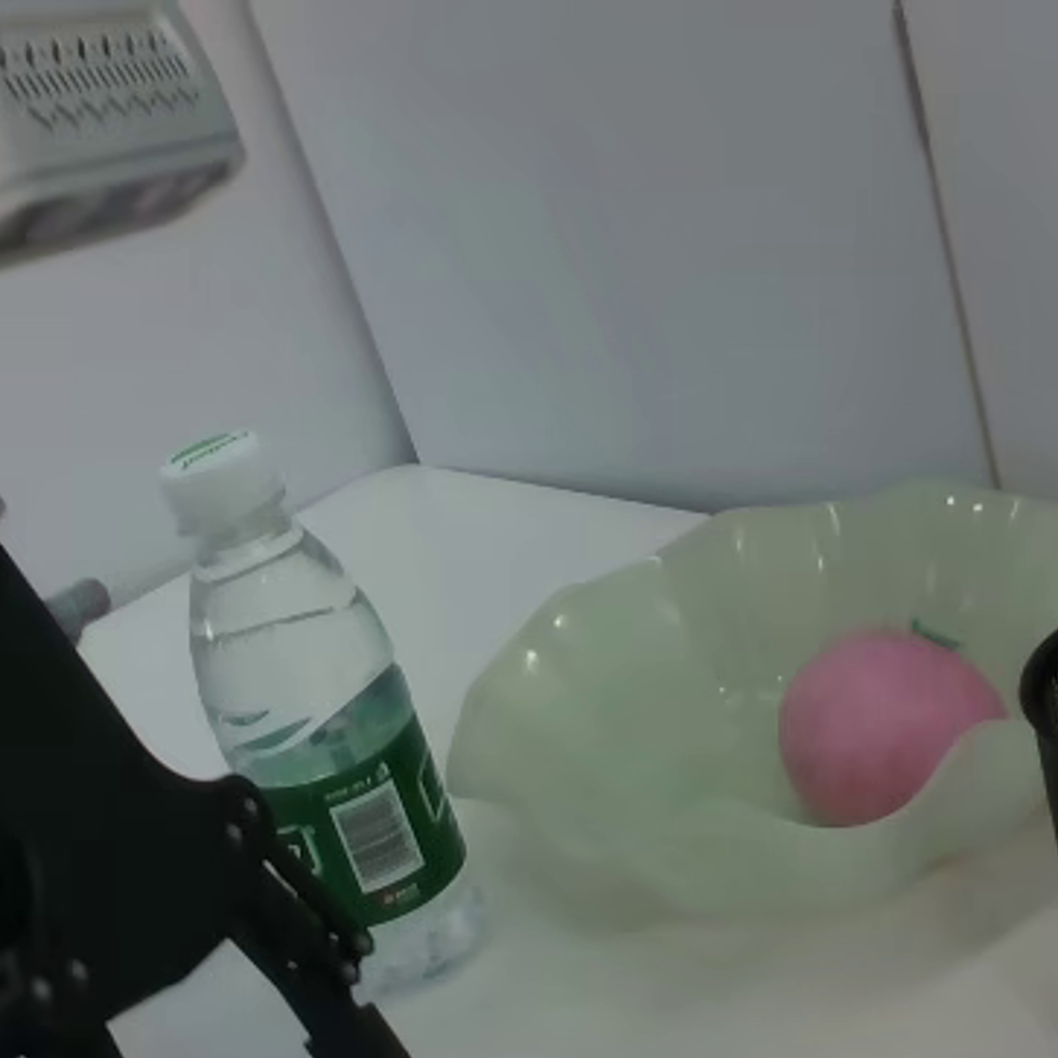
Looking at this picture, how long is the bottle?
Options: 35.2 cm | 25.1 cm | 17.8 cm
17.8 cm
Please tell me whether the pale green fruit plate or the bottle is farther from the camera.
Options: the bottle | the pale green fruit plate
the pale green fruit plate
Let's figure out how wide the bottle is.
Options: 2.0 cm | 9.6 cm | 3.4 cm | 5.7 cm
5.7 cm
